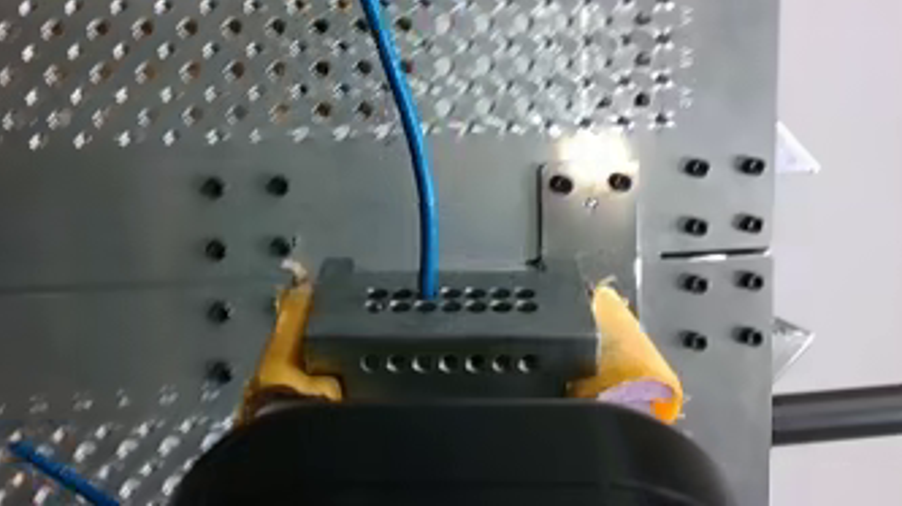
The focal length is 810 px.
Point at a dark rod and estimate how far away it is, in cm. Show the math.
Pixel: (897, 409)
Edge pixels: (887, 388), (892, 434)
Span in the image = √((892 − 887)² + (434 − 388)²) = 46 px
Actual span ≈ 2.6 cm
Distance from the camera = focal length × actual span ÷ span in the image = 810 × 2.6 ÷ 46 = 45.8 cm
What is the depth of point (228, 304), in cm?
39.6
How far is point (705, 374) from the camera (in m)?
0.43
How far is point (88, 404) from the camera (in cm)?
39.5
